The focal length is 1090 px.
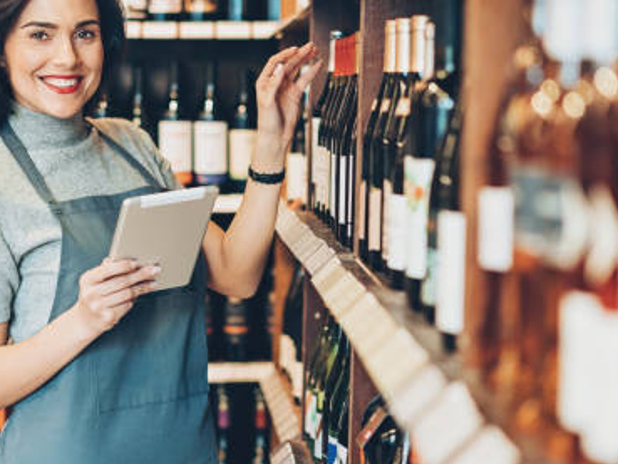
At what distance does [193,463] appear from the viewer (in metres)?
1.94

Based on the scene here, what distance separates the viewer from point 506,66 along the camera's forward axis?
922mm

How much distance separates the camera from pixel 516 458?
2.51 ft

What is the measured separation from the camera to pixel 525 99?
910mm

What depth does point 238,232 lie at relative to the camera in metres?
2.15

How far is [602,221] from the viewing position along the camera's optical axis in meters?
0.77

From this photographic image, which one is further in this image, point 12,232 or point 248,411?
point 248,411

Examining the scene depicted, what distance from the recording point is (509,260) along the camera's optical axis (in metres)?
0.89

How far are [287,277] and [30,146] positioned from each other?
1.10 metres

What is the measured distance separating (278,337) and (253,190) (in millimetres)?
962

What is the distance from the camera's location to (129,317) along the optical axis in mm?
1902

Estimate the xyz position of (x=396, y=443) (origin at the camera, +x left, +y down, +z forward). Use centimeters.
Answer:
(-14, 34, 176)

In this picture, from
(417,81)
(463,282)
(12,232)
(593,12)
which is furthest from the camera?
(12,232)

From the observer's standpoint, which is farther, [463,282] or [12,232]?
[12,232]

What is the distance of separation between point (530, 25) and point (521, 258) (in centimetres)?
20

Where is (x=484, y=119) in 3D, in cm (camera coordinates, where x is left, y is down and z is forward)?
(-15, -9, 92)

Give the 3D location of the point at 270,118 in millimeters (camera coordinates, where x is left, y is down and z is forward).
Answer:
(71, -210, 2010)

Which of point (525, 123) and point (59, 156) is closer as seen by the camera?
point (525, 123)

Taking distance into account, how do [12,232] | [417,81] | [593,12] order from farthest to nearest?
[12,232] > [417,81] > [593,12]

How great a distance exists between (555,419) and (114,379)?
3.80 ft

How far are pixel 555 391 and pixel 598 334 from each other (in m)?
0.15

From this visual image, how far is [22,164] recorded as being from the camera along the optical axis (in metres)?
1.88

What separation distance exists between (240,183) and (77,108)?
124 cm
